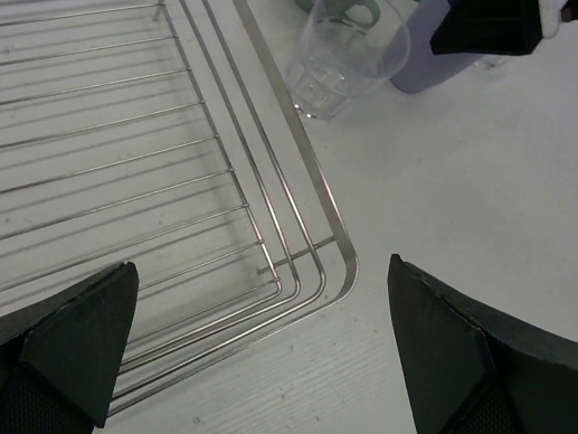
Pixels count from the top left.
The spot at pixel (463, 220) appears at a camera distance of 0.429 m.
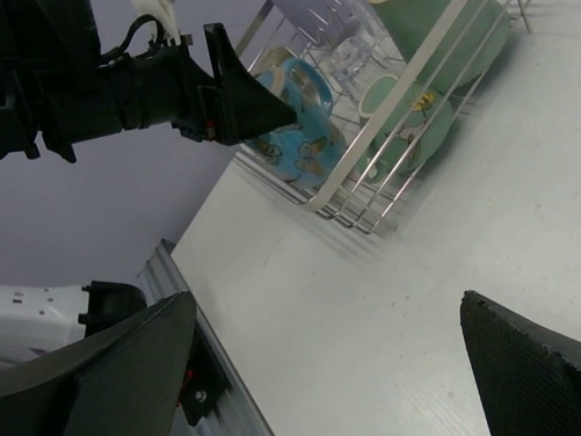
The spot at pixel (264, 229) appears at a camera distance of 0.612 m.
